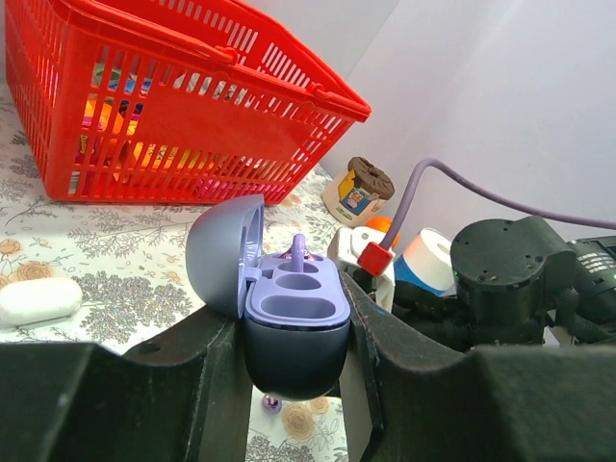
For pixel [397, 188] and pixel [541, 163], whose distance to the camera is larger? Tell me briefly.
I'd go with pixel [397, 188].
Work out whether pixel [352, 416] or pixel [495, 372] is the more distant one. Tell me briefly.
Looks like pixel [352, 416].
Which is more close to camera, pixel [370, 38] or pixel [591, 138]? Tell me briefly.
Pixel [591, 138] sits closer.
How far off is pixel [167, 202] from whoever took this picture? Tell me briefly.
It's about 54.9 centimeters away.
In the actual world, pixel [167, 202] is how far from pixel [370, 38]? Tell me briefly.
Roughly 67.7 centimeters.
